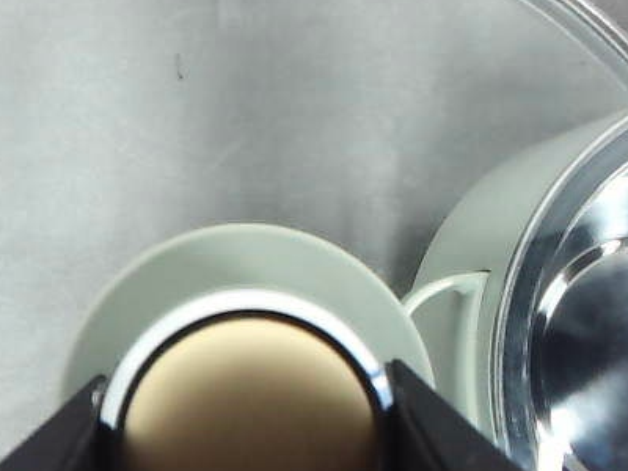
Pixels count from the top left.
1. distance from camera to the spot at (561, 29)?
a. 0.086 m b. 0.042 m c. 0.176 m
c
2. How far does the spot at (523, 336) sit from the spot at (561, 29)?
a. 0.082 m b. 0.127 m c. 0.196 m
b
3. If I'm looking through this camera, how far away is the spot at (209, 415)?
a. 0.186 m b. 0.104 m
b
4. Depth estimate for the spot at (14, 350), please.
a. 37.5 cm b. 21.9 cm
a
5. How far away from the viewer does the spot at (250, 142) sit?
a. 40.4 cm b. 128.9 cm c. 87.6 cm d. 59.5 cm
a
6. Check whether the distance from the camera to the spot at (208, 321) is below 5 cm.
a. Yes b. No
b
